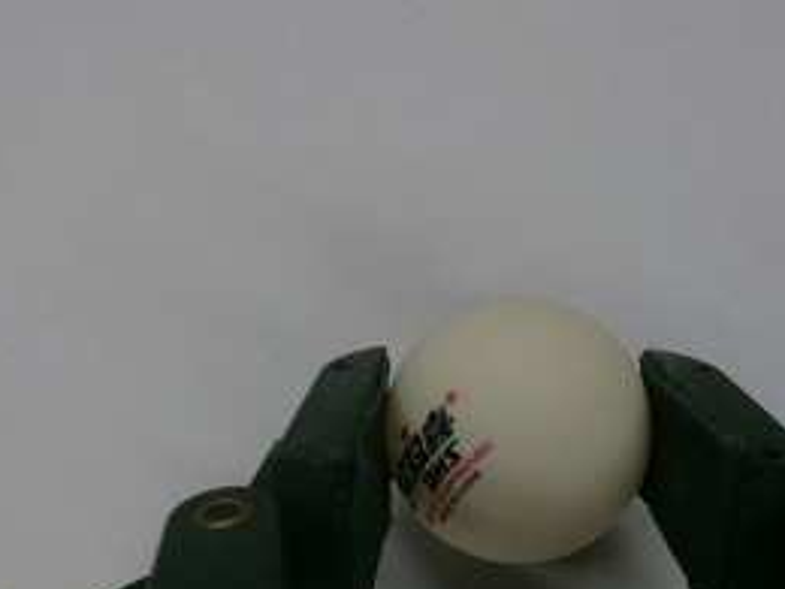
Quick check: the white table tennis ball wider than 1.9 cm?
A) Yes B) No
=> A) Yes
Depth estimate for the white table tennis ball, please.
A) 7.1 cm B) 13.5 cm
=> A) 7.1 cm
